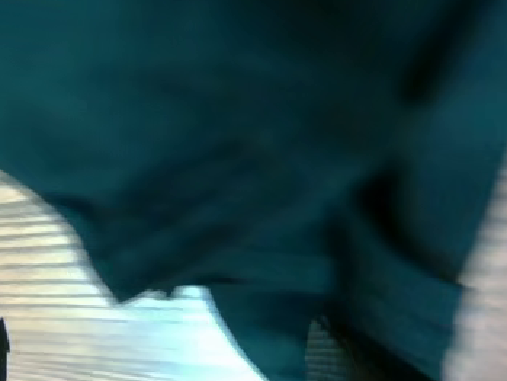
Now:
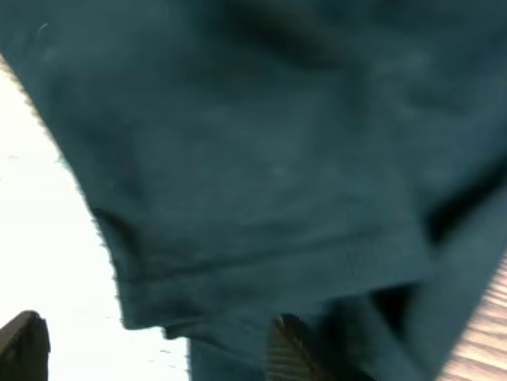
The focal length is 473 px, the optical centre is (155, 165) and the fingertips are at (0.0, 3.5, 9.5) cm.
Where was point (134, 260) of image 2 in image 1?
[98, 233]
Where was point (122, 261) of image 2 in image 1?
[88, 237]
